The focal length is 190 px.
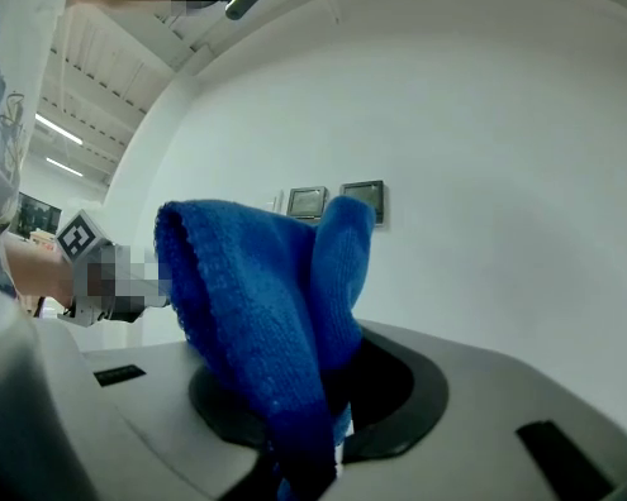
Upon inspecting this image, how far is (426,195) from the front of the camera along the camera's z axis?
0.272m

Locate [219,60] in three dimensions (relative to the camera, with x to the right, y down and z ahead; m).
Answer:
(-0.817, -1.506, 1.035)

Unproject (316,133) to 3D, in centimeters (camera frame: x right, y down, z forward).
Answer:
(0.2, -30.4, 44.2)

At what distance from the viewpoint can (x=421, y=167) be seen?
28.4cm

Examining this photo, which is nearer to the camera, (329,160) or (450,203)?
(450,203)

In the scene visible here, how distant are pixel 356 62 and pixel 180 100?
165.8 cm

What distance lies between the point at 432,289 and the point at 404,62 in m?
0.575

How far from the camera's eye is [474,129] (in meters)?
0.232

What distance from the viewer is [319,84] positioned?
1.576 feet

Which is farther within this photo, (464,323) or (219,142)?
(219,142)

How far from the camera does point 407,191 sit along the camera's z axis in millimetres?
291

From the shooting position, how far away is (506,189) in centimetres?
19.9

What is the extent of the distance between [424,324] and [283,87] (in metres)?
0.854

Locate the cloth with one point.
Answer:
(261, 314)

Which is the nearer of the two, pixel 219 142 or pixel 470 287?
pixel 470 287

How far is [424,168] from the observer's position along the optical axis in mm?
279

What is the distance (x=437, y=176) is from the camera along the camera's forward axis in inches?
10.45

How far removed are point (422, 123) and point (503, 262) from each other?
0.295 meters
